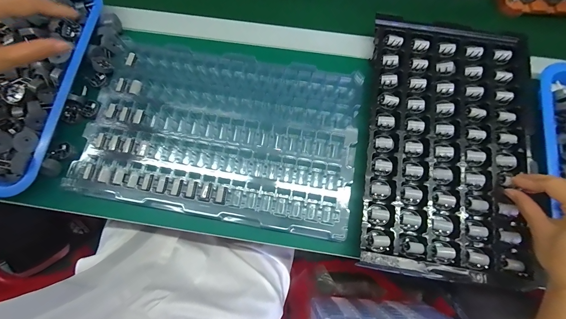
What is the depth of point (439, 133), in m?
0.320
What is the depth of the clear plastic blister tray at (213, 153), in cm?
34.7
